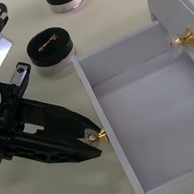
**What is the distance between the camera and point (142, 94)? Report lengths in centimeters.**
31.0cm

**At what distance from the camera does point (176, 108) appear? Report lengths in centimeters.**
29.2cm

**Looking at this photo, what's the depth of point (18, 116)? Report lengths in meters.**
0.263m

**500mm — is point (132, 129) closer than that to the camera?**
Yes

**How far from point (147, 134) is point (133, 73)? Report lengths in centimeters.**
6.4cm

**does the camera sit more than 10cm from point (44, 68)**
Yes

